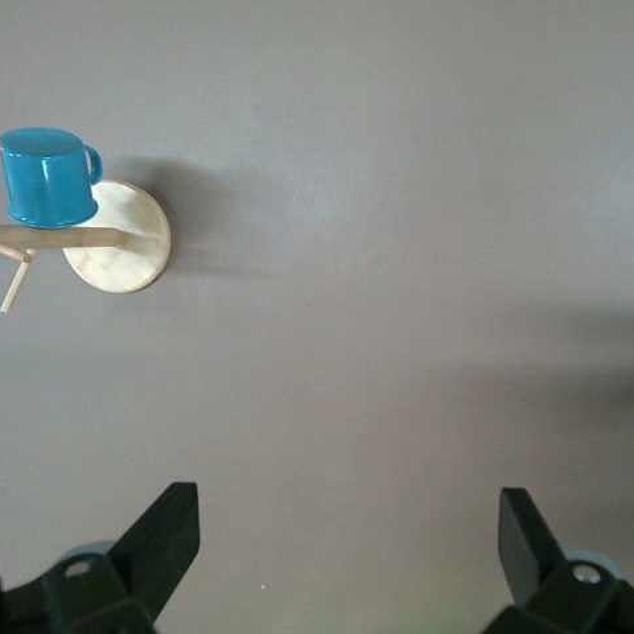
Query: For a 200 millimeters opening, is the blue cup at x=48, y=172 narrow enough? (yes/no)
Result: Yes
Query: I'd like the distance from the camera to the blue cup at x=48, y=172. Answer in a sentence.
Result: From where the picture was taken, the blue cup at x=48, y=172 is about 0.440 meters away.
